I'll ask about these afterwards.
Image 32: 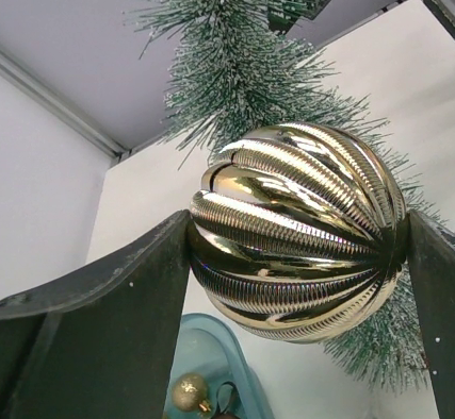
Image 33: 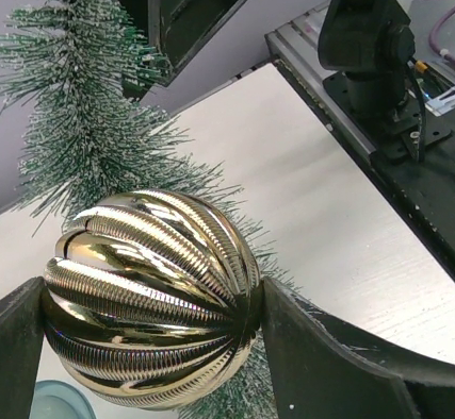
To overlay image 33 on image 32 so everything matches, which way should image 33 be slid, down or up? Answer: up
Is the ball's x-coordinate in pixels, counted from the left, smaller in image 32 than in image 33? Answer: no
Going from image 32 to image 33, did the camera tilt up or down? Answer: up
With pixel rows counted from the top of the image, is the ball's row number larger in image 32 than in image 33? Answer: no
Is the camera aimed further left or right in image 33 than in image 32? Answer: right
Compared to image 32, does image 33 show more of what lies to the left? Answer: no
